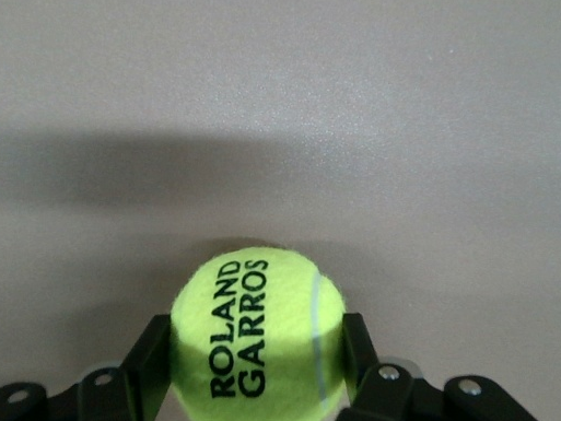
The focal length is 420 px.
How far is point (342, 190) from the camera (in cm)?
18.4
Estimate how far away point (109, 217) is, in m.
0.174
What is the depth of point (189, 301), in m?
0.138
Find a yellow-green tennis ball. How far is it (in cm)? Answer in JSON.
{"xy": [257, 371], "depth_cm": 12.4}
